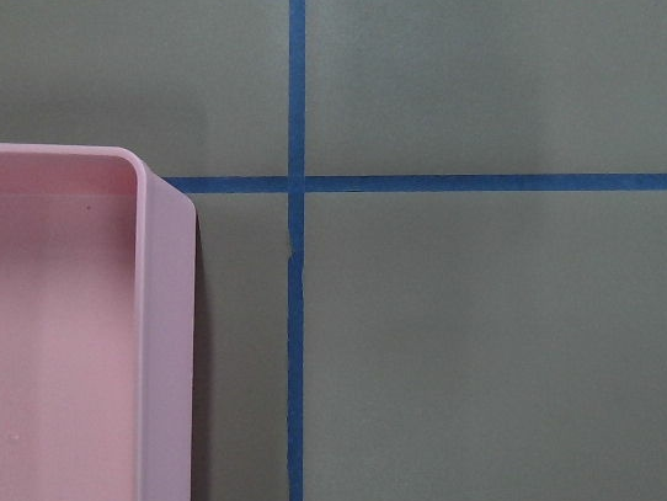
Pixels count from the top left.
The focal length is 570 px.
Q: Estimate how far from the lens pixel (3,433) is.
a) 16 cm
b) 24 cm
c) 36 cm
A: c
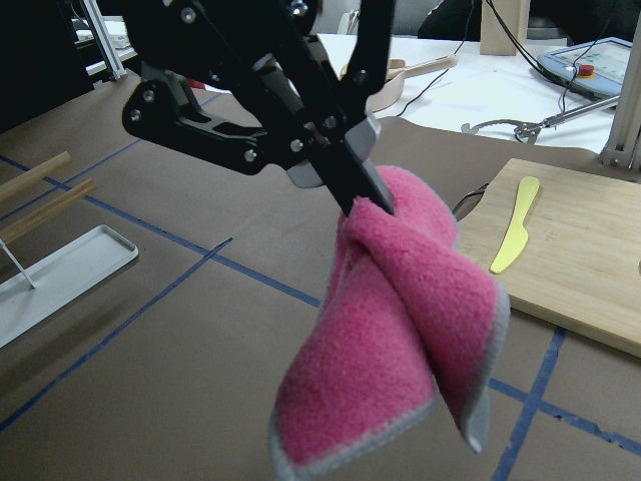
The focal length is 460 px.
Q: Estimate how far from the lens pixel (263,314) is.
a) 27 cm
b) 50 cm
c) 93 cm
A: b
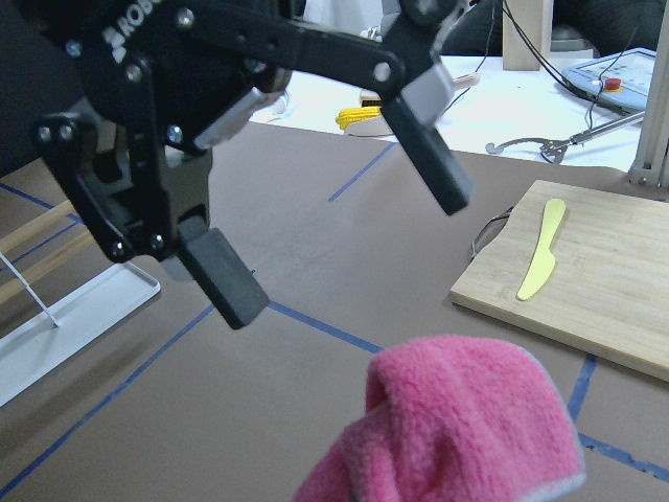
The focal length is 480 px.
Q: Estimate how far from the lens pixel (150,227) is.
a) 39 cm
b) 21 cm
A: b
